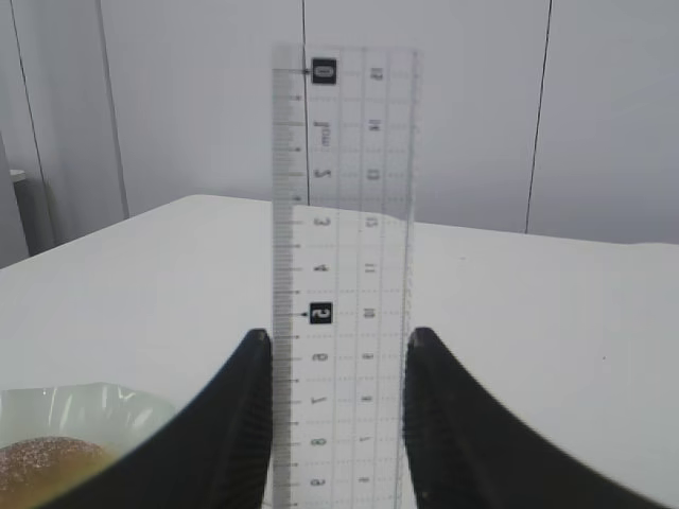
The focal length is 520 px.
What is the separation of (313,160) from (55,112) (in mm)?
1413

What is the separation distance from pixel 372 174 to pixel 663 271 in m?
0.66

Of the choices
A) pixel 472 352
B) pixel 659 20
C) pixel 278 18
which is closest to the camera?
pixel 472 352

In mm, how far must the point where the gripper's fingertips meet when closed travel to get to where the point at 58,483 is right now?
243

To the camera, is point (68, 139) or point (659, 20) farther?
point (68, 139)

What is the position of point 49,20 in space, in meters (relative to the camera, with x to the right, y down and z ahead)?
(-0.665, -0.488, 1.193)

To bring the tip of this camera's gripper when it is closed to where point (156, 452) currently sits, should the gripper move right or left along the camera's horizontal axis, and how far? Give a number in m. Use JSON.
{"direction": "left", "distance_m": 0.024}

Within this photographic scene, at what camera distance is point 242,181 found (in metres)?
1.08

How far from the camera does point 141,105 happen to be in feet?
3.67

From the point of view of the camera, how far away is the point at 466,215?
3.171ft

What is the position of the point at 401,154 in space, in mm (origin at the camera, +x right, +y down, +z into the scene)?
(13, -18, 114)

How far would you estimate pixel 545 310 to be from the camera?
55.7 centimetres

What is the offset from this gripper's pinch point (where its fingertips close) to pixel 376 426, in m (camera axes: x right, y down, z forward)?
(0.009, 0.020, 0.002)

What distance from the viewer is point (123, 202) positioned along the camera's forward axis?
1248mm

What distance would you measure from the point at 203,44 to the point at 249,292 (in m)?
0.61

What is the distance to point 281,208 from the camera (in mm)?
112

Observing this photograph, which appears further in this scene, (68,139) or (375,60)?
(68,139)

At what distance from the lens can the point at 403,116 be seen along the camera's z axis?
0.368 ft

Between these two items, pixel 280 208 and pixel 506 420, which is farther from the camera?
pixel 280 208

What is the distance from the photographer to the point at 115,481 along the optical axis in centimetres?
6.4

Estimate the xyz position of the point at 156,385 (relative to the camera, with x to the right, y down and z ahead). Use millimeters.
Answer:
(-159, 130, 450)

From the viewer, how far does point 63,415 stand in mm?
354

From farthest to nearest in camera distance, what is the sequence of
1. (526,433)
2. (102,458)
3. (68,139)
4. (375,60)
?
(68,139) → (102,458) → (375,60) → (526,433)

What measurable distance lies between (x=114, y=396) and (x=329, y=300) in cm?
30.2

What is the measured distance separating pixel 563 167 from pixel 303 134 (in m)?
0.87

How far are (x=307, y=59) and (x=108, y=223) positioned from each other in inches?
52.89

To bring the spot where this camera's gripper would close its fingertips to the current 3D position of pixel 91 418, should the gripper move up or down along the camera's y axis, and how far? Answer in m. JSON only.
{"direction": "down", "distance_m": 0.098}
